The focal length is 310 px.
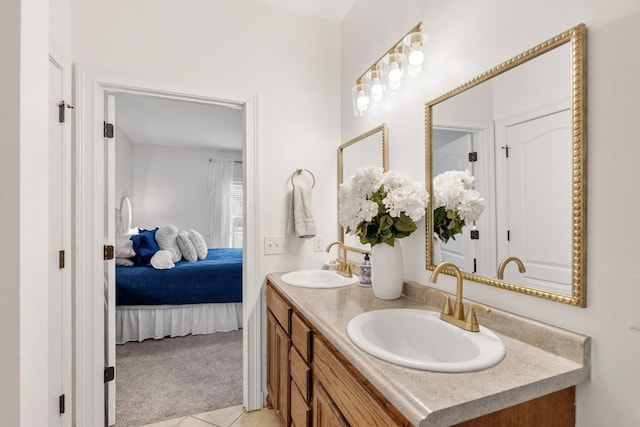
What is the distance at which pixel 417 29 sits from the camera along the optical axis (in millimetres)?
1361

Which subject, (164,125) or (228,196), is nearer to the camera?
(164,125)

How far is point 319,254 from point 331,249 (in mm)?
105

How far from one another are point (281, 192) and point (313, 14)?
127cm

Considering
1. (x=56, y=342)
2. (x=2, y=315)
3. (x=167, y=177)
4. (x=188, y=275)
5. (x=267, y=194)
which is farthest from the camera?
(x=167, y=177)

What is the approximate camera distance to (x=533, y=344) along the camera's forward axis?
88 cm

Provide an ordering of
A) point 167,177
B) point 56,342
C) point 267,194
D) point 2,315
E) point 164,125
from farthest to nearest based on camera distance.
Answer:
1. point 167,177
2. point 164,125
3. point 267,194
4. point 56,342
5. point 2,315

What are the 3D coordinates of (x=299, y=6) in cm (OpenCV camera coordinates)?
(-14, -139, 206)

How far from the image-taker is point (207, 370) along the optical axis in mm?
2416

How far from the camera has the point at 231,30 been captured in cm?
196

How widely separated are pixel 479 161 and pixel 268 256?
4.50 feet

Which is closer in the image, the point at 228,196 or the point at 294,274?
the point at 294,274

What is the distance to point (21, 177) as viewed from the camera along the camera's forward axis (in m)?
0.64

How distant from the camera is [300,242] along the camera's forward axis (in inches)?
83.2

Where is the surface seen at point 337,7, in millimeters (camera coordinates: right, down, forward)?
(118, -1394, 2076)

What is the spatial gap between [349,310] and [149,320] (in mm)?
2581

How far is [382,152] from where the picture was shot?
1.75m

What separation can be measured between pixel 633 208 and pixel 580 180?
13cm

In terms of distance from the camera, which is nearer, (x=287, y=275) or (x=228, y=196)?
(x=287, y=275)

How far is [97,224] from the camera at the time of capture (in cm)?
169

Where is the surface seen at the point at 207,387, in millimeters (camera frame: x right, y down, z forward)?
(-798, 1234, 2176)

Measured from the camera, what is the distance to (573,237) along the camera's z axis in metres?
0.83

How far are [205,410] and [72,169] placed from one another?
1.61 meters
